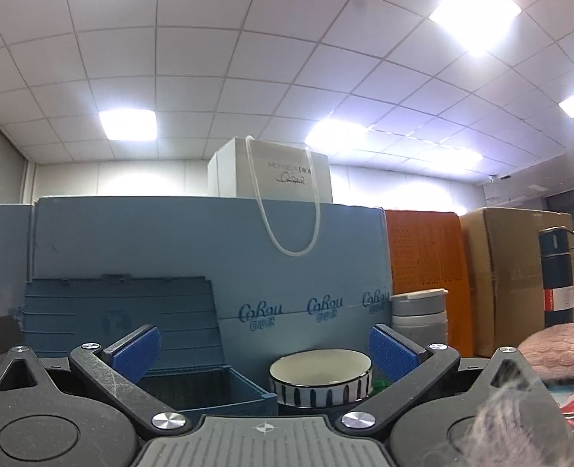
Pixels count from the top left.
Along the viewing direction, how far away is the spot at [424, 189]?
16.7 ft

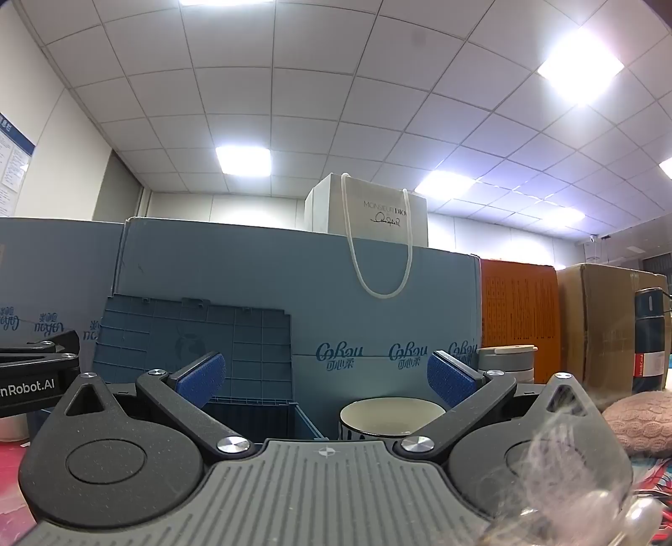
Along the viewing direction, how far away is the spot at [65, 313]?
0.9 ft

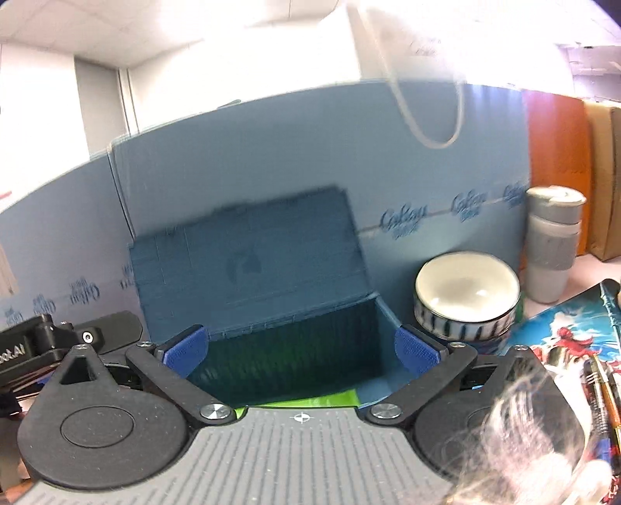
Along the viewing direction, how far away is the spot at [164, 69]?
9.8 ft

